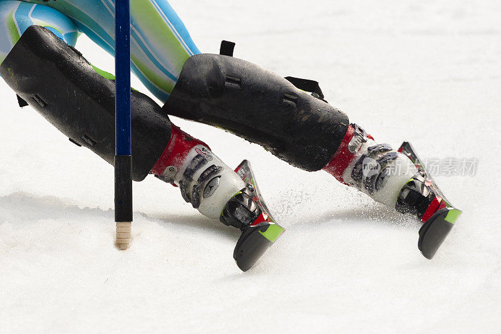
(1) What's the depth to the ski tip located at x=436, y=230? Report lengths in feet. Digits only.
Solution: 5.4
